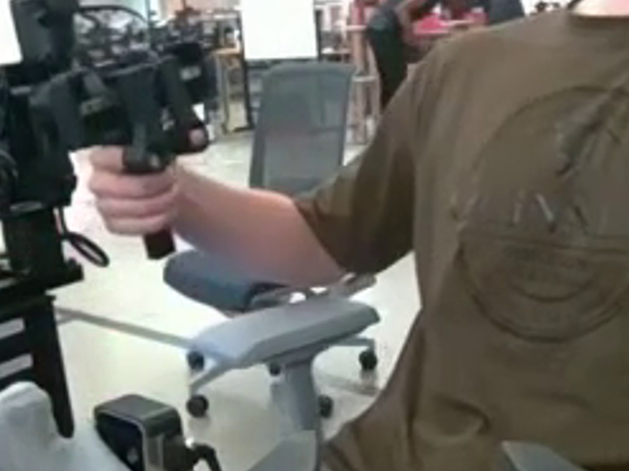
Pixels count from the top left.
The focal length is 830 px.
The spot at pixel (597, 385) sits 54.9 centimeters from the camera.
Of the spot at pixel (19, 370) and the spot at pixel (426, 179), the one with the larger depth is the spot at pixel (19, 370).
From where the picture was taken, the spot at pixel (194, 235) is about 66.9 centimeters away.
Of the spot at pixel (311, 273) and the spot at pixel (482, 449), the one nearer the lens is the spot at pixel (482, 449).
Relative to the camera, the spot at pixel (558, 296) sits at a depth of 56.1 centimeters.
